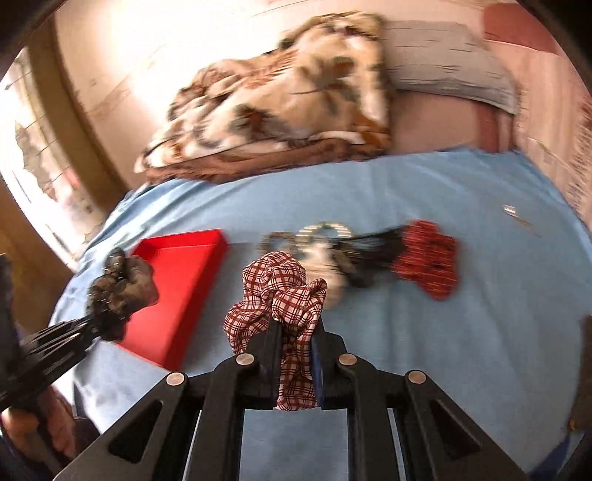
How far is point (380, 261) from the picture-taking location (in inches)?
9.67

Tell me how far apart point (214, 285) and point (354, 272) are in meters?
0.204

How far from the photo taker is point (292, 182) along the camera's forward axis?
0.465 m

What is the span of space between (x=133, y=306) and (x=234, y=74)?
2.475 ft

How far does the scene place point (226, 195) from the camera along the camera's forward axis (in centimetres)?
51.0

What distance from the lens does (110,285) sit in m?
0.178

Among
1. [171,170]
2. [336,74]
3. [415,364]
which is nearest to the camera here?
[415,364]

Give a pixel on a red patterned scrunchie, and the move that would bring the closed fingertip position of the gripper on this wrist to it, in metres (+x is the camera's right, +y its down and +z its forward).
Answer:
[426,263], offset (0.142, -0.028, 0.085)

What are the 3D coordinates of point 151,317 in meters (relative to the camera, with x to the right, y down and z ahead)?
(-0.225, 0.099, 0.303)

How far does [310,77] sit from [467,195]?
0.382 meters

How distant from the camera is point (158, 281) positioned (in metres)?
0.360

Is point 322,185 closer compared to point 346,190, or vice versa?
point 346,190

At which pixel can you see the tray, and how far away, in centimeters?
[181, 274], 35.3 centimeters

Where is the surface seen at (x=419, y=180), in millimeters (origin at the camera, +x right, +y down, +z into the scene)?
(236, -139, 360)

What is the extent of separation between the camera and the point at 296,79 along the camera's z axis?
0.371 m

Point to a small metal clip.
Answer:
(513, 211)

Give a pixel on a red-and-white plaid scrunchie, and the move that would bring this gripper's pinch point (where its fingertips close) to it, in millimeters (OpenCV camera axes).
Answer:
(278, 292), offset (-9, -16, -8)

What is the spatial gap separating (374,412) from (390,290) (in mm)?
213

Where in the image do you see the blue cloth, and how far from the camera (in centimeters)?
[444,352], 17.4 centimeters

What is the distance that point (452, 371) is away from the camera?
15.8 centimetres

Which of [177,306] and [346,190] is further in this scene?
[346,190]

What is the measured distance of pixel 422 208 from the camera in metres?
0.311
